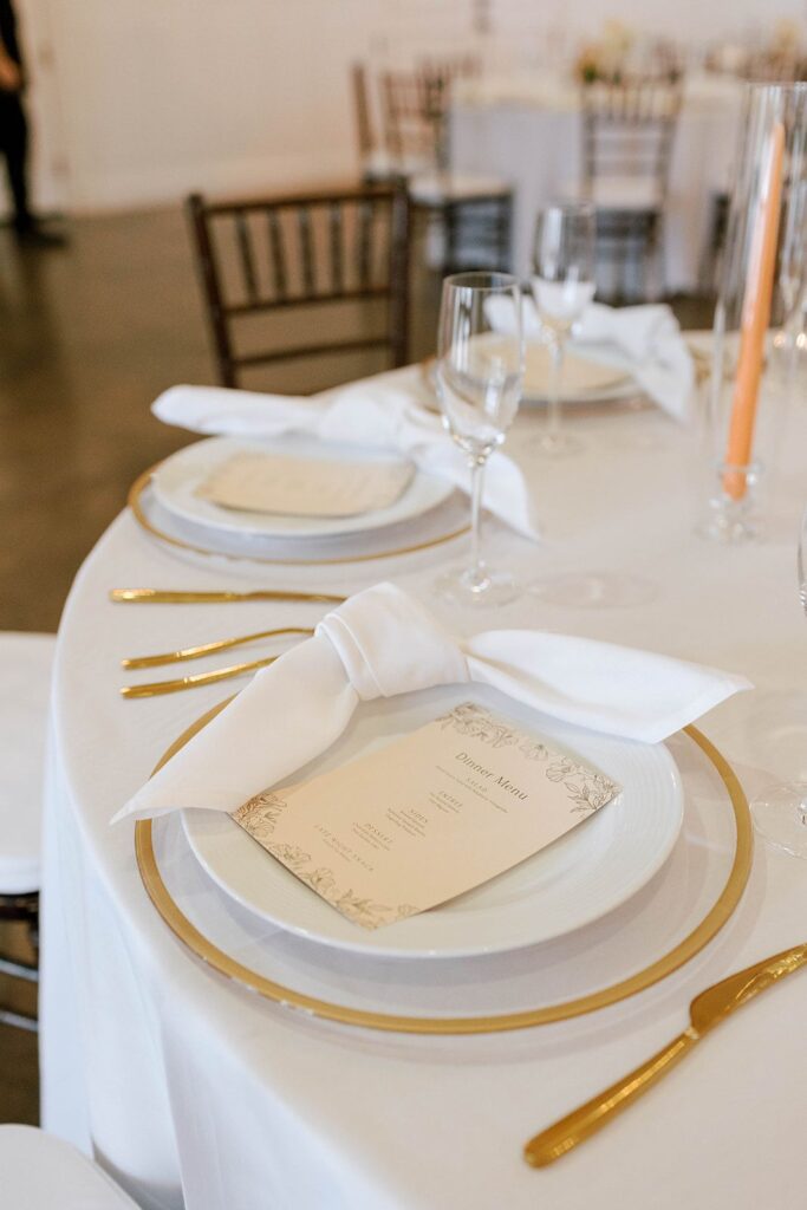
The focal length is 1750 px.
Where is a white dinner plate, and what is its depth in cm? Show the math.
Location: (506, 896)
Endpoints: (212, 873), (679, 823)
Size in pixels = sqrt((679 - 212)**2 + (873 - 823)**2) = 470 px
True size ~ 24.8 cm
Distance = focal length * true size / size in pixels = 1750 * 24.8 / 470 = 92.3 cm
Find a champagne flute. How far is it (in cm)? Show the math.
Location: (480, 401)
Endpoints: (476, 602), (482, 272)
Size in pixels = sqrt((482 - 476)**2 + (602 - 272)**2) = 330 px
True size ~ 23.0 cm
Distance = focal length * true size / size in pixels = 1750 * 23.0 / 330 = 122.0 cm
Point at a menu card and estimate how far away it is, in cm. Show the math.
Location: (424, 814)
Endpoints: (272, 854), (599, 771)
Size in pixels = sqrt((599 - 272)**2 + (854 - 771)**2) = 337 px
True size ~ 18.7 cm
Distance = focal length * true size / size in pixels = 1750 * 18.7 / 337 = 97.1 cm
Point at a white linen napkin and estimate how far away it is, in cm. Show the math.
Location: (408, 665)
Endpoints: (112, 820), (747, 681)
Size in pixels = sqrt((747 - 112)**2 + (820 - 681)**2) = 650 px
True size ~ 38.7 cm
Distance = focal length * true size / size in pixels = 1750 * 38.7 / 650 = 104.2 cm
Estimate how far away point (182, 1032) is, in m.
0.880
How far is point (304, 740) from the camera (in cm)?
101.6
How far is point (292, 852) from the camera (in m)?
0.937
